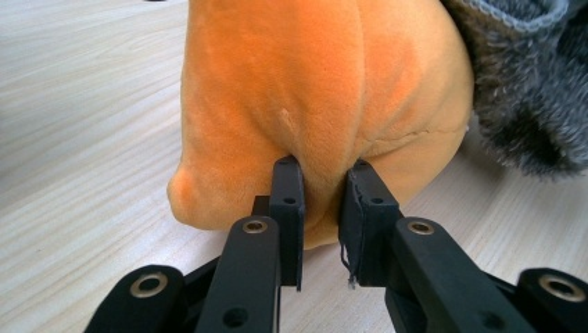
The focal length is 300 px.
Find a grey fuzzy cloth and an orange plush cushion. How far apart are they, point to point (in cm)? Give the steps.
Grey fuzzy cloth: at (526, 35), depth ≈ 9.4 cm
Orange plush cushion: at (327, 81), depth ≈ 8.7 cm
Offset in the image plane ≈ 6.5 cm
Depth offset = 9.4 − 8.7 = 0.7 cm
Total distance = √(offset in the image plane² + depth offset²) = √(6.5² + 0.7²) = 6.5 cm
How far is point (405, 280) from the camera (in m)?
0.069
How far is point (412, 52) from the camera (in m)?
0.106
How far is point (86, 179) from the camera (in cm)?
16.8
